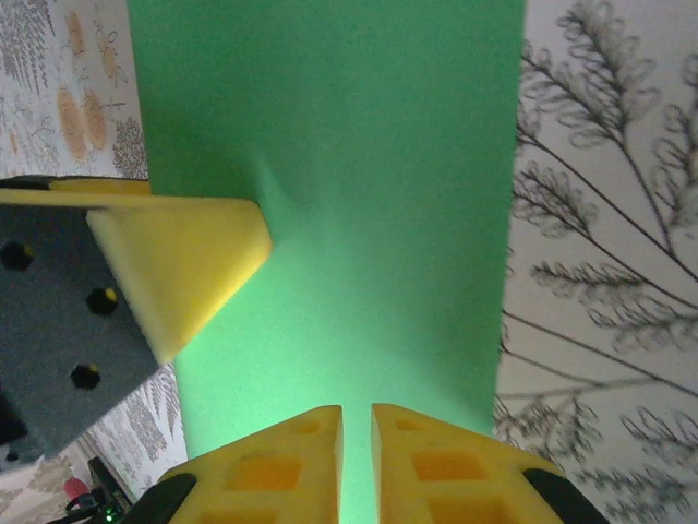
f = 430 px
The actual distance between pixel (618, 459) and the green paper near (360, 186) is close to 7 centimeters.
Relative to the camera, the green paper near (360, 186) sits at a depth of 10 centimeters.
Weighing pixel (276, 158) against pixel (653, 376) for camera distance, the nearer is pixel (653, 376).
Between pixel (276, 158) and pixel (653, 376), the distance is 10 centimeters.
